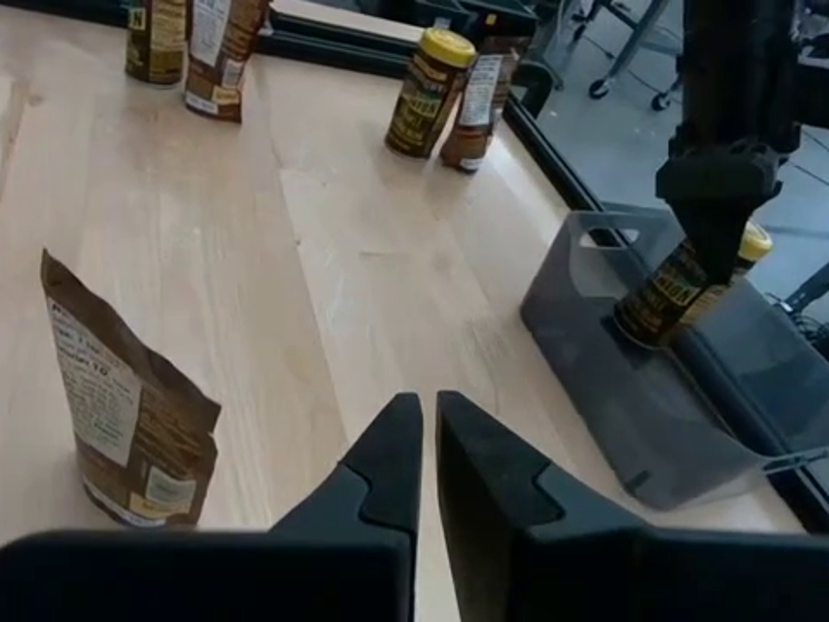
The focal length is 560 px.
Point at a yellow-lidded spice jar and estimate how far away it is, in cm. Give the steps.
Position in the image: (444, 54)
Opposite edges: (404, 82), (453, 104)
Apparent span = sqrt((453 - 404)**2 + (104 - 82)**2) = 54 px
Real span ~ 4.9 cm
Depth = focal length * real span / apparent span = 560 * 4.9 / 54 = 50.8 cm
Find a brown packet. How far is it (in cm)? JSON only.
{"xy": [145, 415], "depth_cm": 19.2}
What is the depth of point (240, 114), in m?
0.487
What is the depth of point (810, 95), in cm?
31.9
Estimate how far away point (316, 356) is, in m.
0.340
